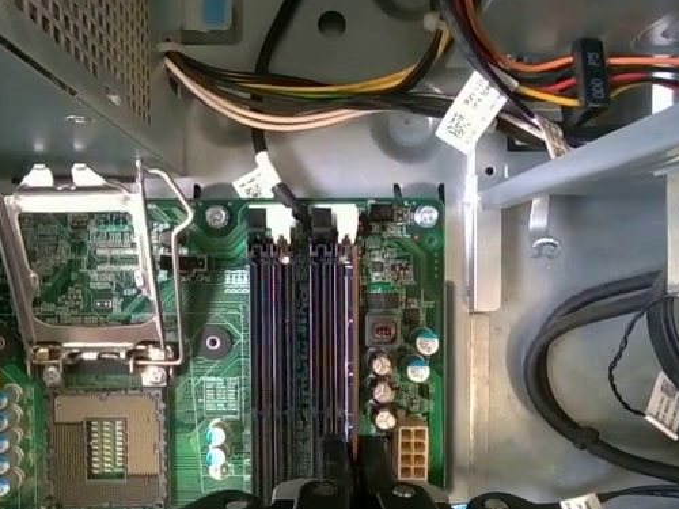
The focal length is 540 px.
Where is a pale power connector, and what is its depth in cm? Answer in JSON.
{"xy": [412, 448], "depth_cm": 17.7}
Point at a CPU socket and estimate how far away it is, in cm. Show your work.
Location: (103, 464)
Opposite edges: (106, 392), (108, 506)
Size in pixels = √((108 - 106)² + (506 - 392)²) = 114 px
True size ≈ 4.0 cm
Depth = focal length · true size / size in pixels = 540 · 4.0 / 114 = 18.9 cm
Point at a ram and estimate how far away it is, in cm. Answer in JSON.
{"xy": [352, 360], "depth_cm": 17.4}
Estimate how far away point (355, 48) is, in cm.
19.4
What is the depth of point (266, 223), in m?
0.17
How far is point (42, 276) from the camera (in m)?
0.18
